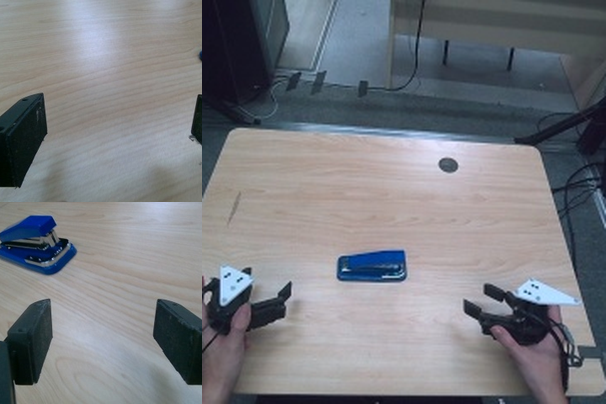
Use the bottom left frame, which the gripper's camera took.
<question>What's the straight distance from the stapler at (34, 241) over to the surface at (27, 230), in centimeters?</question>
<answer>2.0 centimetres.</answer>
<question>The stapler at (34, 241) — depth, in centimeters?</question>
<answer>22.6 centimetres.</answer>
<question>What is the distance between the surface at (187, 232) and the surface at (136, 241), measured point to point, in centimeters?</question>
<answer>5.9 centimetres.</answer>
<question>Does the camera see the surface at (197, 289) at a greater distance than the surface at (187, 232)?</question>
<answer>No.</answer>
<question>Is the surface at (23, 273) more in the foreground than the surface at (27, 230)?</question>
<answer>No.</answer>
